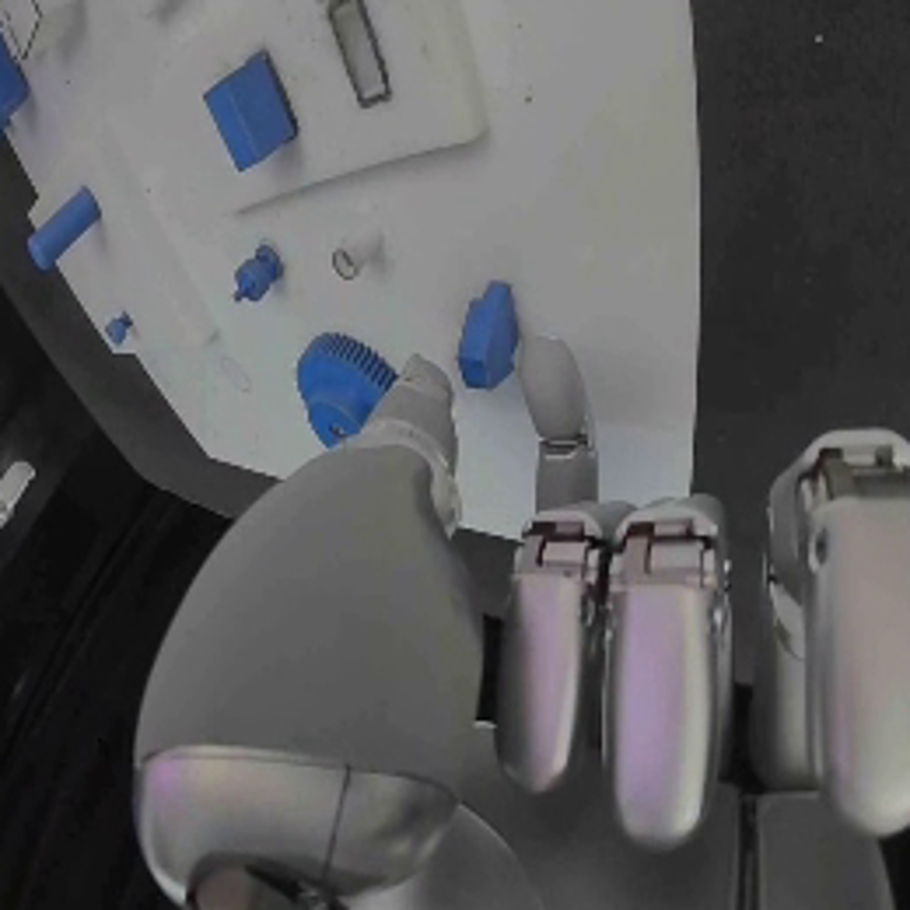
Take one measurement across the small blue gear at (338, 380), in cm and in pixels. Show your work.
Real size ~ 3.7 cm
Edges: (312, 418), (365, 344)
Size in pixels = sqrt((365 - 312)**2 + (418 - 344)**2) = 91 px
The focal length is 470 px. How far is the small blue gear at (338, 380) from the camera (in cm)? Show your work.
Distance from the camera = focal length * real size / size in pixels = 470 * 3.7 / 91 = 19.1 cm
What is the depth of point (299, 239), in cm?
16.3
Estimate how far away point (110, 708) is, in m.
0.914
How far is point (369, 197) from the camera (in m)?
0.139
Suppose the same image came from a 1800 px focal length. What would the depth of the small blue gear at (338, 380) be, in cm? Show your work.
Distance from the camera = focal length * real size / size in pixels = 1800 * 3.7 / 91 = 73.2 cm
